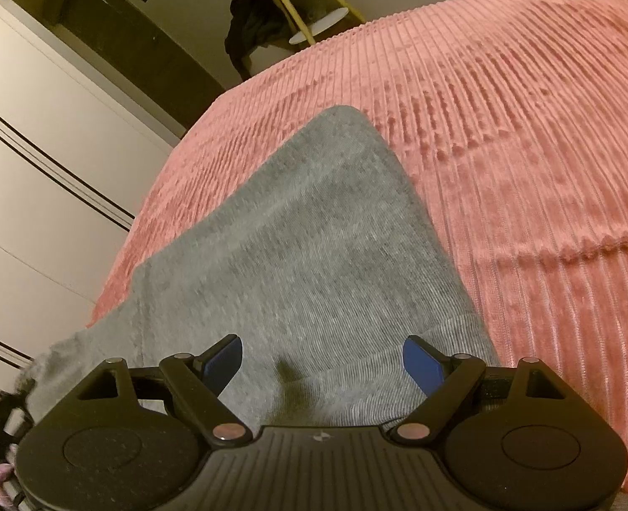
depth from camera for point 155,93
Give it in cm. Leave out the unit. 260.0
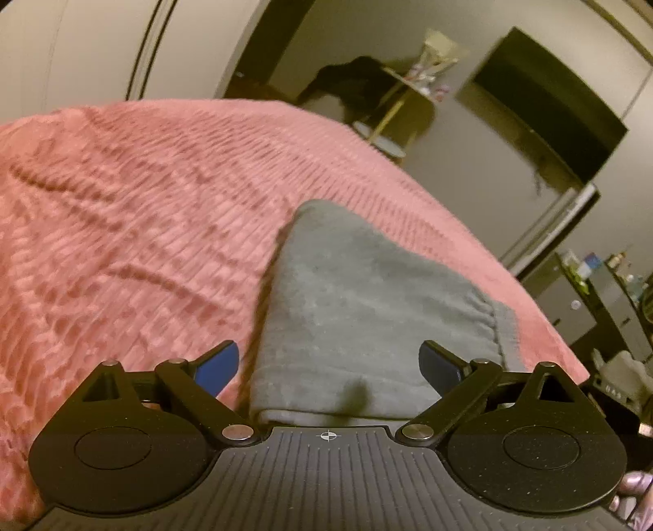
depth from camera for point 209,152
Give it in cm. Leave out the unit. 36.0
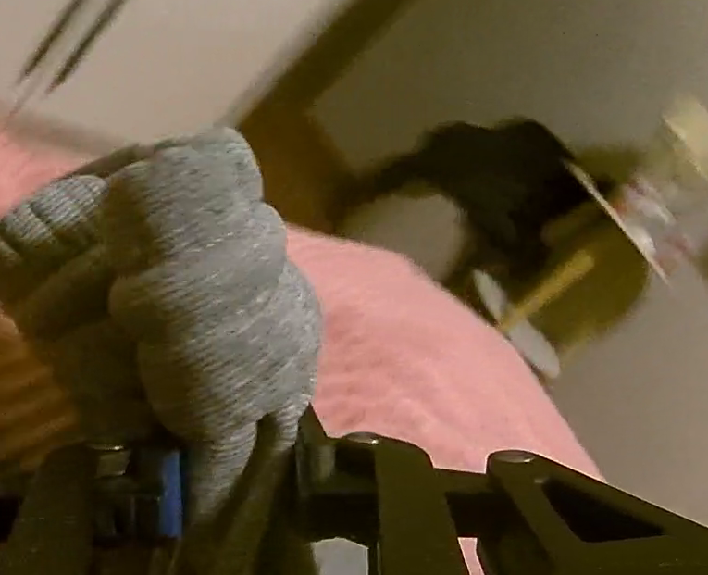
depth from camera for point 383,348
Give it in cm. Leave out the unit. 54.5
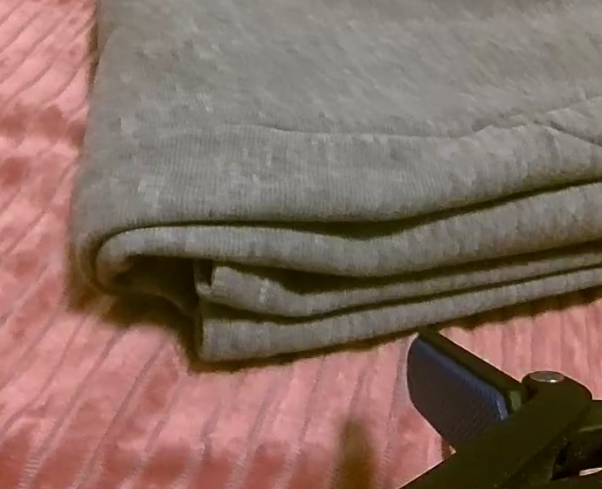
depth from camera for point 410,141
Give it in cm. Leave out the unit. 17.7
